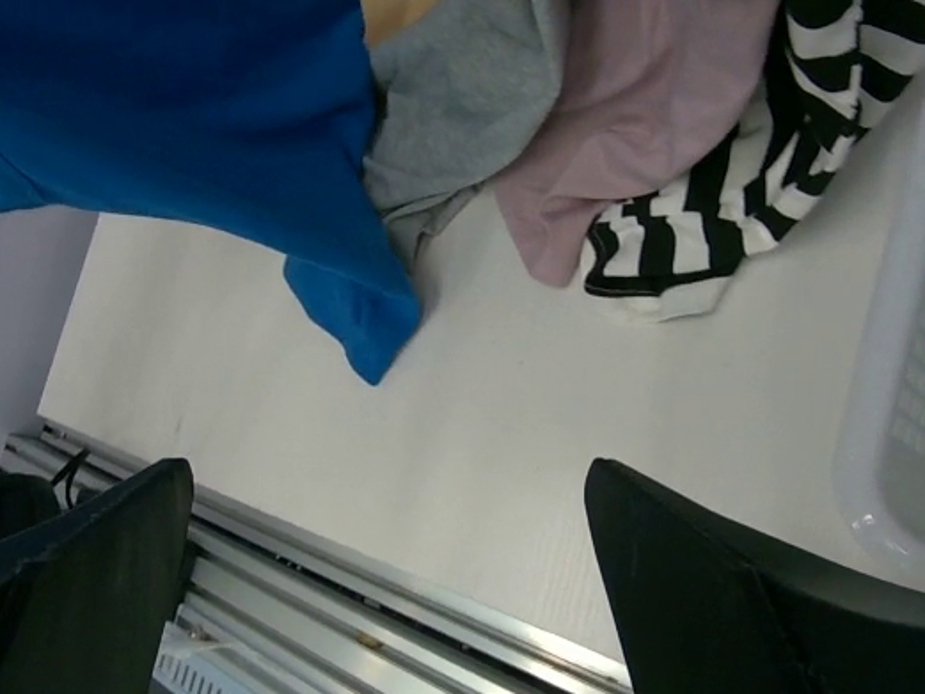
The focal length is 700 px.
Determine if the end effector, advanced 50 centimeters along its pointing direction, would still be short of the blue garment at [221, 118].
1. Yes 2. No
2
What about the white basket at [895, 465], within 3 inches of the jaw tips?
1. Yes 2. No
2
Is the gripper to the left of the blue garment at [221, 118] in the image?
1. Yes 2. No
2
